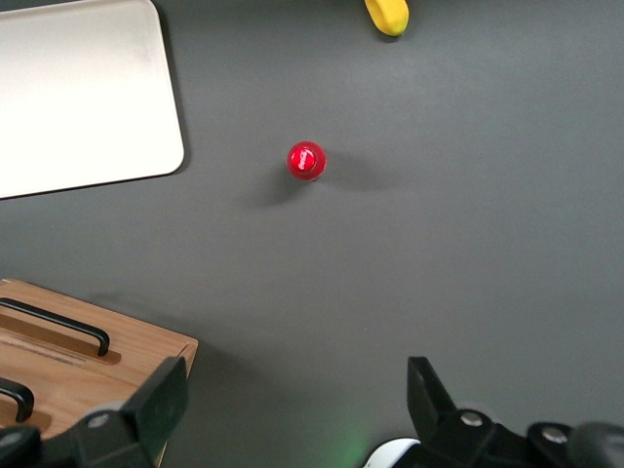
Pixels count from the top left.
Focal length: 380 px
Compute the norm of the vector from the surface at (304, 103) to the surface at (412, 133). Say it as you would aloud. Eighteen centimetres
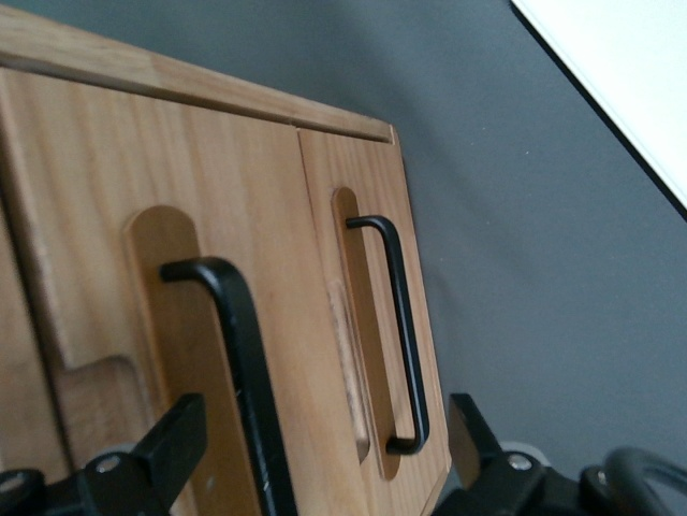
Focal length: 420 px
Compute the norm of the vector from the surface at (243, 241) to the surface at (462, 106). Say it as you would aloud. Twenty-four centimetres
